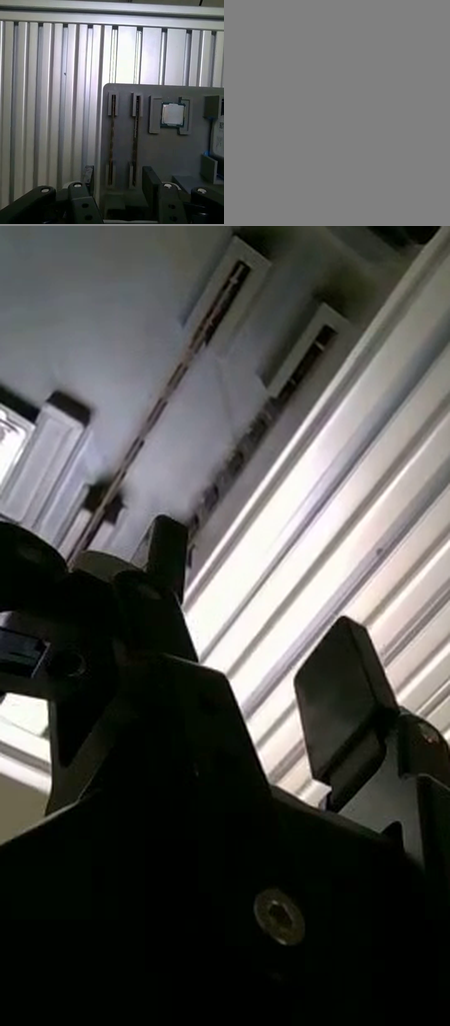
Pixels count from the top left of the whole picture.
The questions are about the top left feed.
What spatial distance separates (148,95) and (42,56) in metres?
0.180

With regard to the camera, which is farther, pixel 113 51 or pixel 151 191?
pixel 113 51

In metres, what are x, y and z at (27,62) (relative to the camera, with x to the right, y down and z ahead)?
(-0.137, -0.081, 0.294)

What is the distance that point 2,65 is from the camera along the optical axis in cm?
29.3

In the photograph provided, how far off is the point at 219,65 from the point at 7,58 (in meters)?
0.342

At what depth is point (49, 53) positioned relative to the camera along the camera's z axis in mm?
294

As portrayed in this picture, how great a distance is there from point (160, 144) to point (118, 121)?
7.6 cm

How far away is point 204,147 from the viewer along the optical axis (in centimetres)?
29.6

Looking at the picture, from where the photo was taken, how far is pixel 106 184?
29.2 centimetres

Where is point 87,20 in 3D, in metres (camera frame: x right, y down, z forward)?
(-0.038, -0.146, 0.293)

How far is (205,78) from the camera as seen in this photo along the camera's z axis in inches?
11.77

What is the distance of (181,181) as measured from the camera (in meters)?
0.275

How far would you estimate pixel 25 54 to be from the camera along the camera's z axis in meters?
0.293

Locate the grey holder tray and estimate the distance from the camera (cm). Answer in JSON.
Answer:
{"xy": [175, 154], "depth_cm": 29.6}

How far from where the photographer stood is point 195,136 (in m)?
0.295

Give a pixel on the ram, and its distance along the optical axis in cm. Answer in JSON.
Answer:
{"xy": [134, 140], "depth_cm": 29.3}

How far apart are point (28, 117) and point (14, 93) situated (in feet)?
0.152

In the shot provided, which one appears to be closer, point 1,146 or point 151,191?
point 151,191
